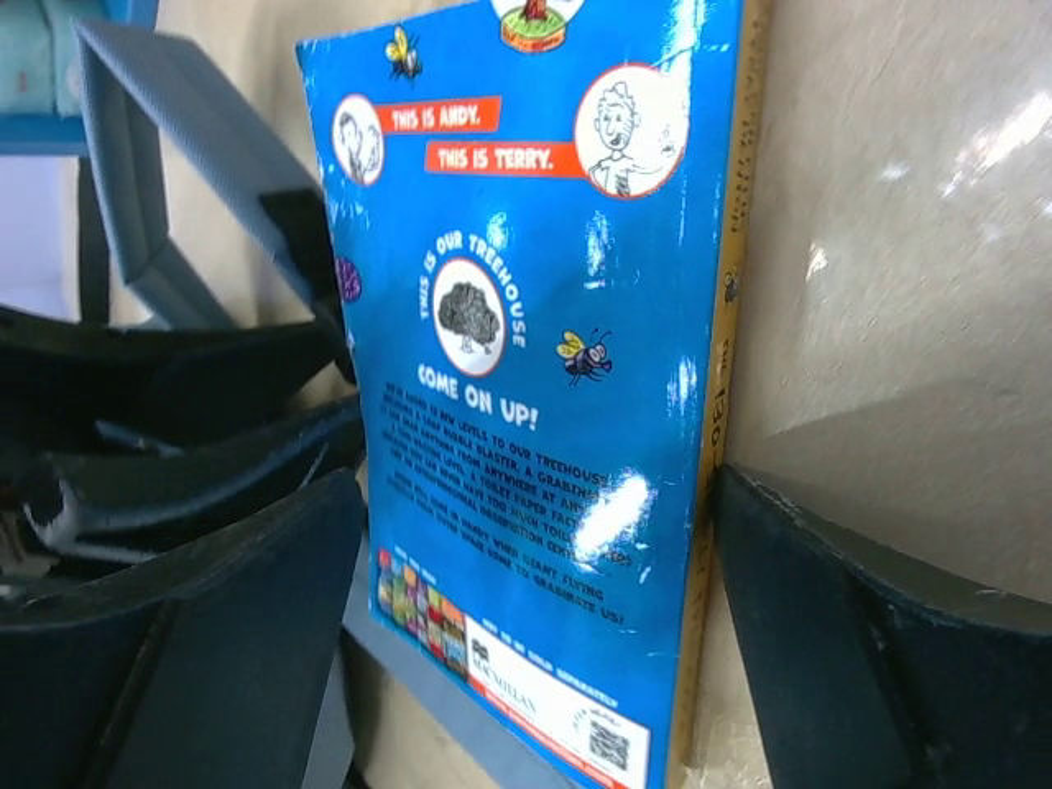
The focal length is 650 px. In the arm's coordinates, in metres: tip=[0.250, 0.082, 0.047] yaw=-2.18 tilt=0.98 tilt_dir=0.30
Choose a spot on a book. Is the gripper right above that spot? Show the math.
Book: at (535, 165)
Spot straight below the gripper: (557, 473)
Error right in the picture: about -0.006 m
Error up in the picture: about 0.069 m
Picture right, in the arm's axes = (cos(yaw), sin(yaw)) = (cos(-2.18), sin(-2.18)) = (-0.572, -0.820)
Picture up, in the arm's axes = (-sin(yaw), cos(yaw)) = (0.820, -0.572)
Move = error right * picture right + error up * picture up = -0.006 * (-0.572, -0.820) + 0.069 * (0.820, -0.572) = (0.060, -0.035) m
Target = tip + move = (0.250, 0.082) + (0.060, -0.035) = (0.310, 0.047) m
Length of the move = sqrt(0.060^2 + (-0.035)^2) = 0.069 m
Lined up (within 0.02 m)? 0.069 >= 0.02, so no
